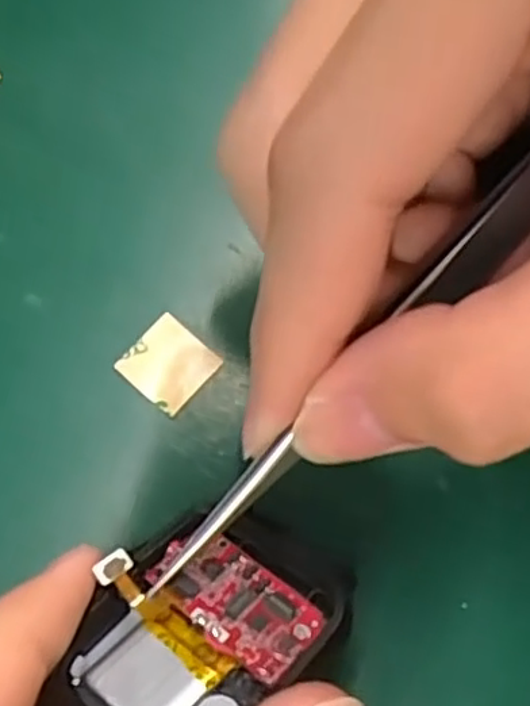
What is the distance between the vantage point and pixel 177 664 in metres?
0.123

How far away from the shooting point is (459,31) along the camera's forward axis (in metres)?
0.097

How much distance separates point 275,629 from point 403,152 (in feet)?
0.240

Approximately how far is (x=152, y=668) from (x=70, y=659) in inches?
0.60

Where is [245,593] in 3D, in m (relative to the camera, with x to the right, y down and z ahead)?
(-0.003, 0.039, 0.130)

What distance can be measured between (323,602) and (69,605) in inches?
1.59

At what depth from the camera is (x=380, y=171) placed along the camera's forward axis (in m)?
0.104

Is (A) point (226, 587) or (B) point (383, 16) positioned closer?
(B) point (383, 16)

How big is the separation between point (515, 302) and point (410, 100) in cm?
2.9

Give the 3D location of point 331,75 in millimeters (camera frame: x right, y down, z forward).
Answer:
(8, -35, 106)

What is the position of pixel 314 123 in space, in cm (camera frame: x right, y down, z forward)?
(0.6, -2.9, 10.5)

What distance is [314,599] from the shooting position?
12.9 centimetres

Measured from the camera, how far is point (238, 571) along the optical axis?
133 millimetres

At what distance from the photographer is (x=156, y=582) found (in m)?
0.132

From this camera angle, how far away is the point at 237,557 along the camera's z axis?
135 mm

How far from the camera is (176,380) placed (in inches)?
6.05

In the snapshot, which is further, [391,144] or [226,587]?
[226,587]

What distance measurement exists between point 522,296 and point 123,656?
0.265 feet

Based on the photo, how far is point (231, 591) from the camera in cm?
13.1

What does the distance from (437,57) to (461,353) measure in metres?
0.035
